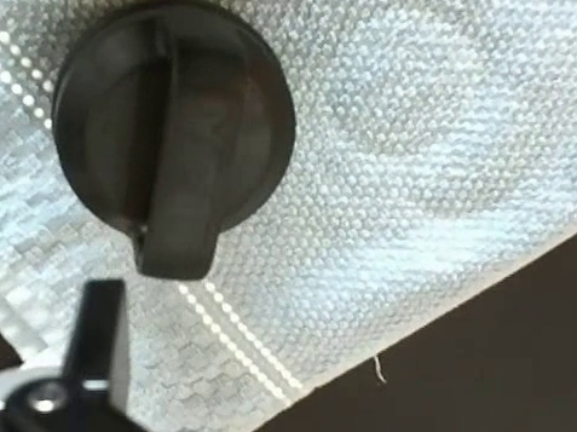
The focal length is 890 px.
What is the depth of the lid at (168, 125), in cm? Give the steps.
Real size ≈ 7.6 cm
Edge pixels: (96, 216), (249, 25)
Size in the image = √((249 - 96)² + (216 - 25)²) = 245 px
Depth = focal length × real size / size in the image = 890 × 7.6 / 245 = 27.6 cm
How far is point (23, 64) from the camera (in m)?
0.306
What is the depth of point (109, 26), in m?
0.274
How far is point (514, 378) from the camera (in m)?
0.399
